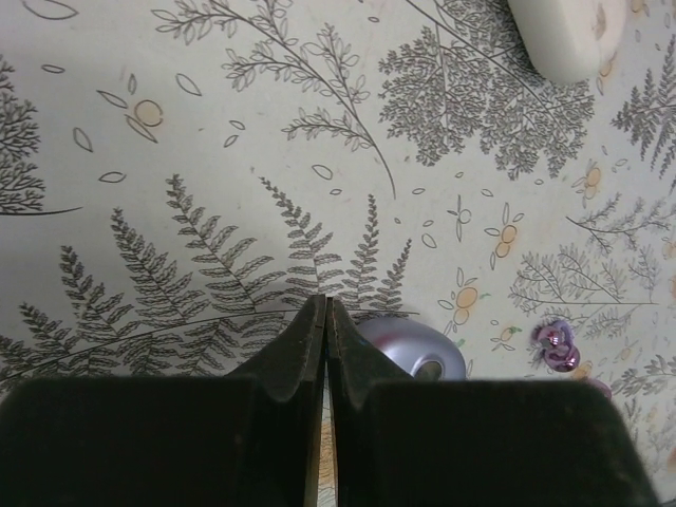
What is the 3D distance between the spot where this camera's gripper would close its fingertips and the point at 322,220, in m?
0.032

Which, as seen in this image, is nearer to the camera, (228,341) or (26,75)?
(26,75)

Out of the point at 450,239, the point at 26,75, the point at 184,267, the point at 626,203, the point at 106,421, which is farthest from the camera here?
the point at 626,203

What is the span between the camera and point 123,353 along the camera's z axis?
0.138 metres

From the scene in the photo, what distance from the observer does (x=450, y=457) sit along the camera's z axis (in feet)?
0.100

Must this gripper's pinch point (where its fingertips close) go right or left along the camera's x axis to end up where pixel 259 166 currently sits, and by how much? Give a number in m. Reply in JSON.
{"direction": "left", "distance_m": 0.022}

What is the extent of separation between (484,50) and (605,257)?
0.152 metres

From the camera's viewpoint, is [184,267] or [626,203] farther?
[626,203]

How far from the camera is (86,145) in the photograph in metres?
0.115

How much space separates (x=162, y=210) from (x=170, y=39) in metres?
0.049

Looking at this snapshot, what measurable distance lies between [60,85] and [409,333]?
0.137 metres

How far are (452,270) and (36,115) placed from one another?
16.4 centimetres

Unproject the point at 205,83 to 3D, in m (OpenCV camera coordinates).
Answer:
(-0.037, -0.052, 0.124)

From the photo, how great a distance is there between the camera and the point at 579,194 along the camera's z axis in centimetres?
21.3

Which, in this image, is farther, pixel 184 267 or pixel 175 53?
pixel 184 267

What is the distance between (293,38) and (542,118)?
122 mm

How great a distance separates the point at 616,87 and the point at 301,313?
0.638ft

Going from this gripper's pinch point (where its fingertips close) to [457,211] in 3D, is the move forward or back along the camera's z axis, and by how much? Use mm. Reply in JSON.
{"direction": "forward", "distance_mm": 32}

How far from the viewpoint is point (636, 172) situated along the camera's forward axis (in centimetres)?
22.9

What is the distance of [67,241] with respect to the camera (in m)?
0.121

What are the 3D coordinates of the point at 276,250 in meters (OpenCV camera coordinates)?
(-0.019, -0.002, 0.150)

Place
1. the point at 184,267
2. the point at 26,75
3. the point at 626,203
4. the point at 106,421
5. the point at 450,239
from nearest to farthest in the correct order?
the point at 106,421
the point at 26,75
the point at 184,267
the point at 450,239
the point at 626,203

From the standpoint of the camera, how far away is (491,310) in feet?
0.693

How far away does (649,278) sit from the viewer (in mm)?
270

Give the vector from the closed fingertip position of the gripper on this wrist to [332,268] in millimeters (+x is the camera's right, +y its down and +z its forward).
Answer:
(2, -13, 13)

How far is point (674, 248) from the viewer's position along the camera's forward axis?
0.272 meters

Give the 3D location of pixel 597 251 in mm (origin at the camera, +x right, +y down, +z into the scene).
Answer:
(154, -3, 236)
